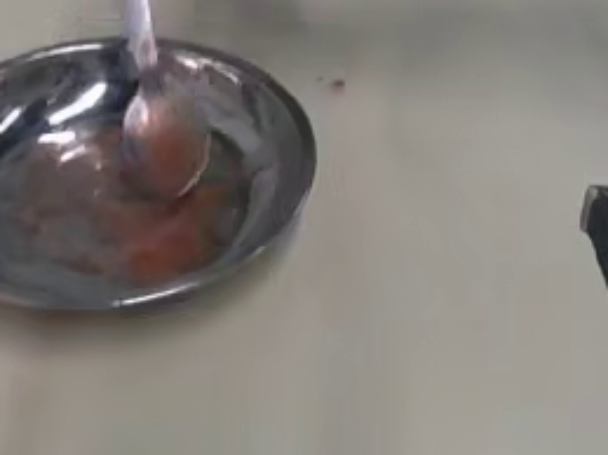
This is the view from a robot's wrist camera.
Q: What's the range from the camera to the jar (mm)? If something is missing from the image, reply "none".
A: none
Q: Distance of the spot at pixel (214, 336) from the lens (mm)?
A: 290
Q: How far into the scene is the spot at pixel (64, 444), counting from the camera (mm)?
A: 259
